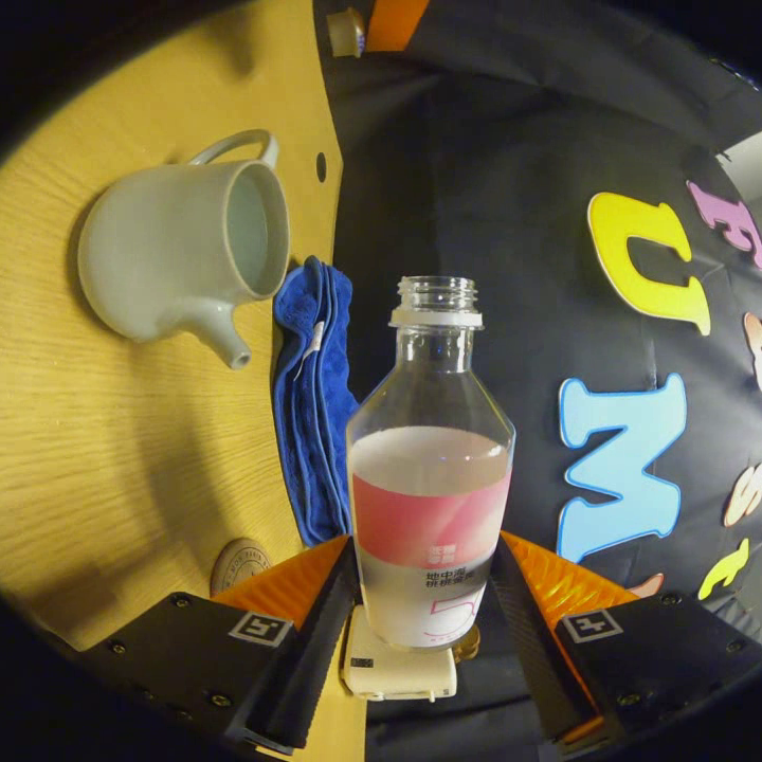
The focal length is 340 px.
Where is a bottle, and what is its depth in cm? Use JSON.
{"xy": [428, 427], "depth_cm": 9.9}
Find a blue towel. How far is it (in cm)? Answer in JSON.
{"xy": [315, 403], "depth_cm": 31.0}
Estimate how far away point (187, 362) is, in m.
0.190
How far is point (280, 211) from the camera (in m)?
0.145
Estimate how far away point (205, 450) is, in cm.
20.0
